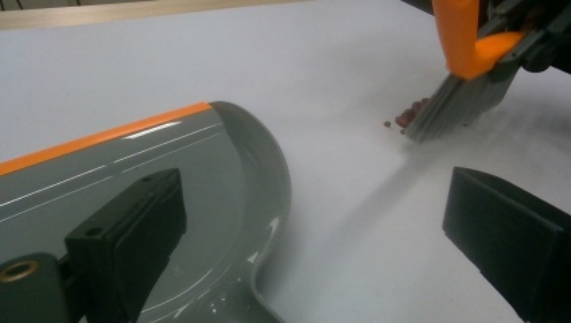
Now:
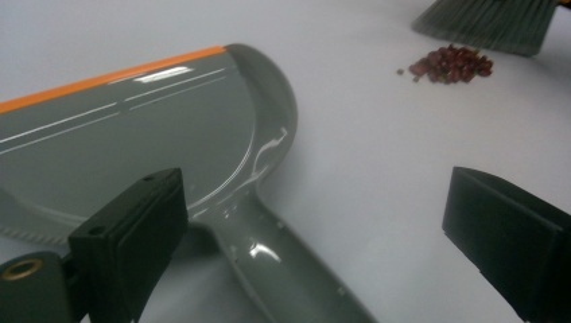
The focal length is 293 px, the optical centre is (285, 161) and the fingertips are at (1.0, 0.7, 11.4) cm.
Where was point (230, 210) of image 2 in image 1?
[219, 302]
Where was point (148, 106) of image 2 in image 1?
[141, 169]
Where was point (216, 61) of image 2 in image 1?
[203, 117]
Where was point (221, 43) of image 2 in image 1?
[206, 100]
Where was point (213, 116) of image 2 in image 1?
[203, 179]
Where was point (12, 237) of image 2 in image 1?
out of view
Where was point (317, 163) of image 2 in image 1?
[311, 233]
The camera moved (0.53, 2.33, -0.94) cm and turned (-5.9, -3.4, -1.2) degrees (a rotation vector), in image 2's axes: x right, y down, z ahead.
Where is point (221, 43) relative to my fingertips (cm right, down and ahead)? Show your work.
In image 1: (206, 100)
Lens distortion: small
Without the rotation = (206, 100) rotated by (5.9, 3.4, 1.2) degrees = (224, 67)
Parallax in y = 67 - 43 = 24 px
Pixels from centre = 67 - 161 = -94 px
Depth = (focal length * move down - pixels from centre * move ahead) / parallax = (293 * 2.33 - (-94) * (-0.94)) / 24 = (682.69 - 88.36) / 24 = 594.33 / 24 = 24.8 cm
Right of the camera = (x - centre x) * depth / focal length = (221 - 285) * 24.8 / 293 = -5.4 cm
Down from the camera = (y - centre y) * depth / focal length = (43 - 161) * 24.8 / 293 = -10.0 cm
From the fingertips = (right, down, depth) - fingertips = (-5.4, -10.0, 24.8) - (1.0, 0.7, 11.4) = (-6.4, -10.7, 13.4) cm
Between the fingers? no
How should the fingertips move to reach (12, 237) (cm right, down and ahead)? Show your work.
In image 1: out of view, so can't triangulate
Depth: about 13.3 cm
Right of the camera = (x - centre x) * depth / focal length = (12 - 285) * 13.3 / 293 = -12.4 cm
Down from the camera = (y - centre y) * depth / focal length = (237 - 161) * 13.3 / 293 = 3.4 cm
From the fingertips = (right, down, depth) - fingertips = (-12.4, 3.4, 13.3) - (1.0, 0.7, 11.4) = (-13.4, 2.7, 1.9) cm
Between the fingers? no
